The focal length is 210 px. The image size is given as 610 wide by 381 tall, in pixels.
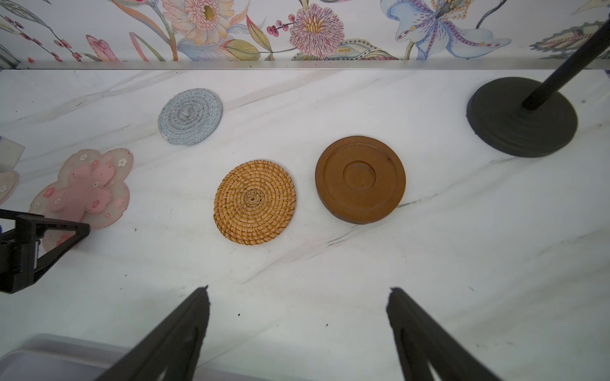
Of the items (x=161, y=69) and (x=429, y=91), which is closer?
(x=429, y=91)

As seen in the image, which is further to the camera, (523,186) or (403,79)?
(403,79)

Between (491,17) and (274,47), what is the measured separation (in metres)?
0.330

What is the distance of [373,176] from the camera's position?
0.876 feet

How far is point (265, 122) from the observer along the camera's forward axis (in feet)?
1.076

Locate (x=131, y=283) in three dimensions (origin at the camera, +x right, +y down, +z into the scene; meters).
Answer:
(-0.198, 0.112, 0.253)

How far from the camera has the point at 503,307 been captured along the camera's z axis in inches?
8.04

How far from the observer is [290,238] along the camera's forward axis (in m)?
0.253

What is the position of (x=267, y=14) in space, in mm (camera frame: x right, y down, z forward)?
(-49, -251, 342)

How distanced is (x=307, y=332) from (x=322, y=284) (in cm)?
4.5

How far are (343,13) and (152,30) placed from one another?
345mm

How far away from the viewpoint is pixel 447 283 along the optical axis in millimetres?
216

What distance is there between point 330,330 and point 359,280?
54 mm

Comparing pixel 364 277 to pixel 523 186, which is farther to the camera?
pixel 523 186

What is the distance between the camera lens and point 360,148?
28.1cm

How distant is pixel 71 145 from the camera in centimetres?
35.3

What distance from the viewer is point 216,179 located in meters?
0.297
